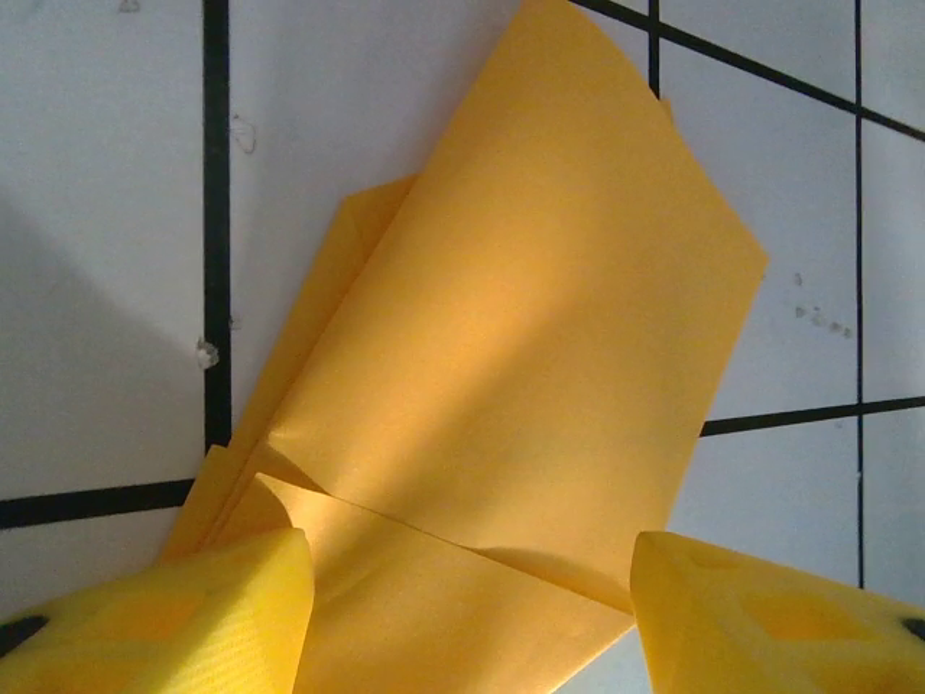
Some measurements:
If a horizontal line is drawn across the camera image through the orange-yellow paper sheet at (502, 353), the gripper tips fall below it.
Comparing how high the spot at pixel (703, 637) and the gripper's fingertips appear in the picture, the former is lower.
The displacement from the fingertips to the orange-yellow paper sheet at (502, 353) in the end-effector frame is 7 mm right, 21 mm up and 32 mm forward.
